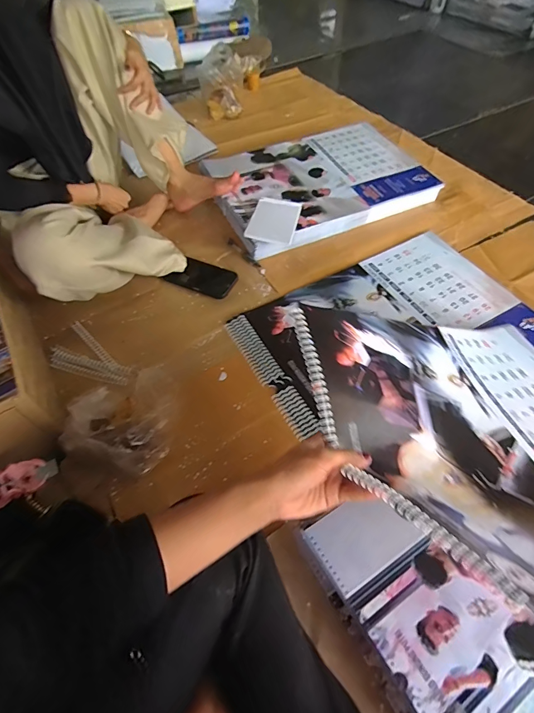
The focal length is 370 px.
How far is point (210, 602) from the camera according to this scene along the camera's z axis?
391mm

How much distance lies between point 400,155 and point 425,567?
1.014 metres

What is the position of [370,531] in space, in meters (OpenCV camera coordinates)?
(0.144, 0.243, 0.520)

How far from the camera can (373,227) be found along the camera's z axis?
92.9 centimetres

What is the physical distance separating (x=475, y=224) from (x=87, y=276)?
0.900 meters

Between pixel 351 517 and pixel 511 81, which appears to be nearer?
pixel 351 517

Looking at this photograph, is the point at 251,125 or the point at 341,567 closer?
the point at 341,567

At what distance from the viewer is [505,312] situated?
77.0 cm

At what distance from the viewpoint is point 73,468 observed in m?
0.585

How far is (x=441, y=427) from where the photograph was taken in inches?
19.21

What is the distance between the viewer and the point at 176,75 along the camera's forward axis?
62.29 inches

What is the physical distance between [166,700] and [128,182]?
1.113m

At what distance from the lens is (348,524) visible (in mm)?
525

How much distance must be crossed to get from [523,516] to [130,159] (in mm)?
1185

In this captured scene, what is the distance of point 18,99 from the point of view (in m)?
0.720

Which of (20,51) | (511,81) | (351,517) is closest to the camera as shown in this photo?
(351,517)

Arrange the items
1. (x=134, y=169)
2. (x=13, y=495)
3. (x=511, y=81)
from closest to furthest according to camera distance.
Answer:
(x=13, y=495) < (x=134, y=169) < (x=511, y=81)

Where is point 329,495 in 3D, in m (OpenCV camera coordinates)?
(0.064, 0.144, 0.389)

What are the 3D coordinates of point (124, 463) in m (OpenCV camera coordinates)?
(-0.215, 0.161, 0.565)

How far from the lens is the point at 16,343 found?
0.573 m

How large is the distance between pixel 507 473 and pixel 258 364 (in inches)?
16.73

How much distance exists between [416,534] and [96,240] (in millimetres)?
687

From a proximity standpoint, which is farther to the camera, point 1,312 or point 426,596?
point 1,312
